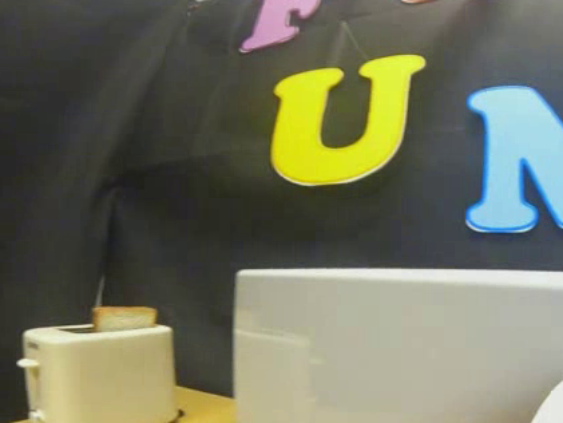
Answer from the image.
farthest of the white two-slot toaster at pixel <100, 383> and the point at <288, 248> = point at <288, 248>
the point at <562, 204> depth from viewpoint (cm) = 53.9
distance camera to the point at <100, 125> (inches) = 41.3
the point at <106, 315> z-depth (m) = 0.551
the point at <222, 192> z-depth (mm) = 899
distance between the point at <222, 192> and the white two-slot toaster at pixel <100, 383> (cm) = 50.4
